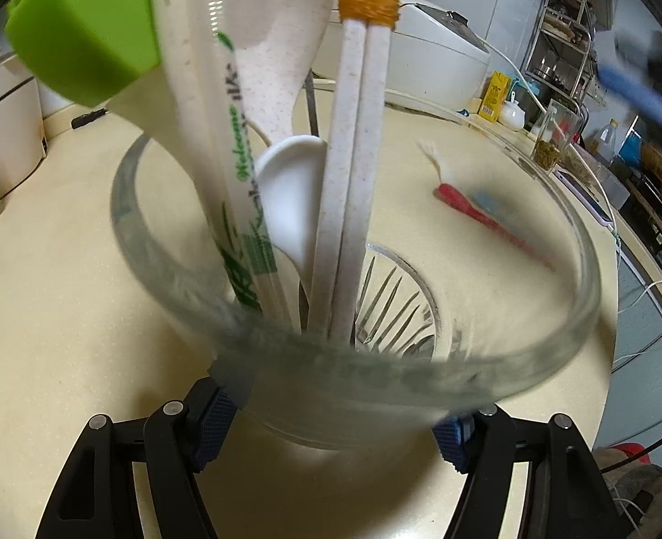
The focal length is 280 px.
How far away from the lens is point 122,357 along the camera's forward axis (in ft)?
0.361

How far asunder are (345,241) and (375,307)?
95 millimetres

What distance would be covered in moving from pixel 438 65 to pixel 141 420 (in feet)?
1.537

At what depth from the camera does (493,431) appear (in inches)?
2.37

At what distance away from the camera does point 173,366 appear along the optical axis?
4.50 inches

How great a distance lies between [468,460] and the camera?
6.0cm

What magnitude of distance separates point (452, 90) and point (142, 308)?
1.568 feet

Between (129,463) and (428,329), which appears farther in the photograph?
(428,329)

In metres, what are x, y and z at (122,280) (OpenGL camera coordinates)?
(-0.127, -0.006, -0.138)

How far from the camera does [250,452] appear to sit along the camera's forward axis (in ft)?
0.316

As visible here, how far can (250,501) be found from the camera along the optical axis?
0.082 meters

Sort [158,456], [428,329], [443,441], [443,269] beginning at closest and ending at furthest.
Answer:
[158,456]
[443,441]
[428,329]
[443,269]

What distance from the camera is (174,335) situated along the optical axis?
125 millimetres

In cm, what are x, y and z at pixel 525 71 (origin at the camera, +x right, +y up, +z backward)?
(57.2, 58.7, -52.6)

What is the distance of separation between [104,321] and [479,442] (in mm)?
181

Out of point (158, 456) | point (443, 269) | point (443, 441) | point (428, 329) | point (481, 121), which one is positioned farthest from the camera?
point (481, 121)

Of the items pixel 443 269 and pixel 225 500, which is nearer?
pixel 225 500

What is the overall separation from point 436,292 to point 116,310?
189 mm

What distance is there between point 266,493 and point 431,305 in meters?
0.130

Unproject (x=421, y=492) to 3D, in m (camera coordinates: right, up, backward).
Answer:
(0.040, -0.097, -0.090)

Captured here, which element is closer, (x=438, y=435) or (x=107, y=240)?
(x=438, y=435)

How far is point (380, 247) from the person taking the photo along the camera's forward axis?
18.1 centimetres

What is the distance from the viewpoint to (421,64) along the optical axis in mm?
310
